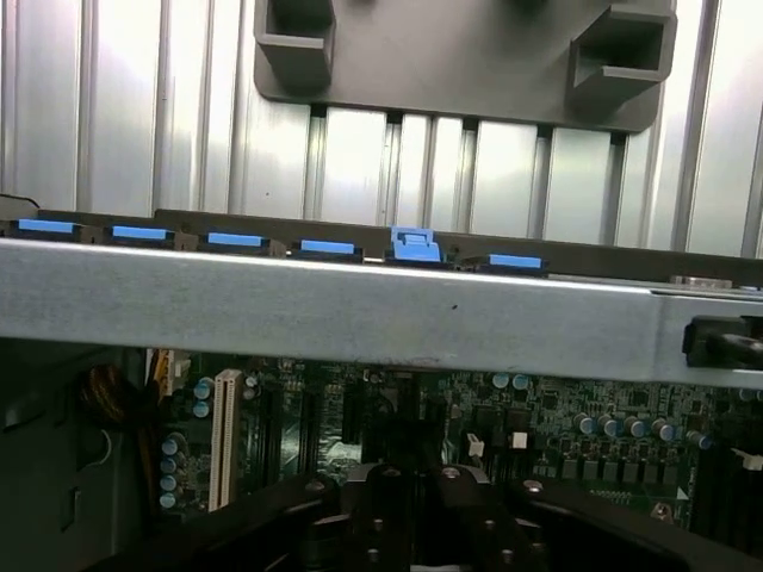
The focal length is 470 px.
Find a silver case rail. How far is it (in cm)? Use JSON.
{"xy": [358, 310], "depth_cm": 8.0}
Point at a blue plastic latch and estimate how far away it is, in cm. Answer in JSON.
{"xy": [414, 246], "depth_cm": 11.4}
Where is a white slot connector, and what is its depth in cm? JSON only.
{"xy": [223, 435], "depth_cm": 22.6}
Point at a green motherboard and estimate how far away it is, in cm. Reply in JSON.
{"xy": [537, 417], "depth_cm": 23.8}
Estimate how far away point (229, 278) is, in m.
0.080
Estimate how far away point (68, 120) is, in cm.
24.2
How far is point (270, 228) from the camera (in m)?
0.229
